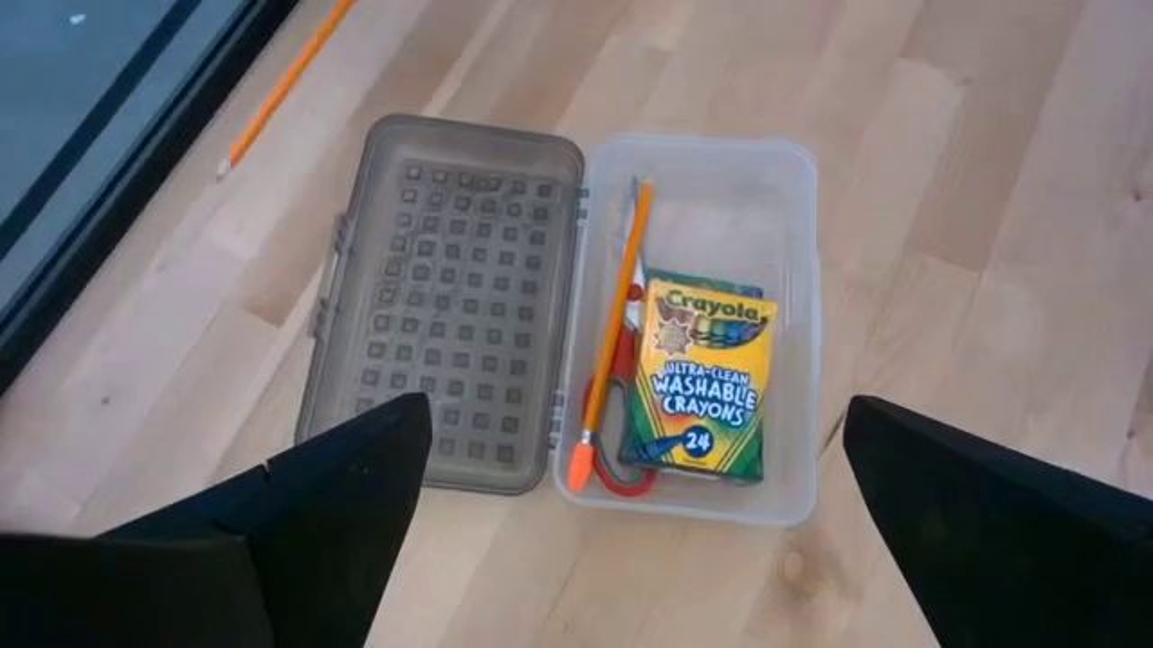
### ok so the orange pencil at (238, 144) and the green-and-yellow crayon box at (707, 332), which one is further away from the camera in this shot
orange pencil

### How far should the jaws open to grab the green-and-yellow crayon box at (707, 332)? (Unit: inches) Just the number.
2.6

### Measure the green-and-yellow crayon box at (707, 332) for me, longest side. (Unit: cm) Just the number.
9.7

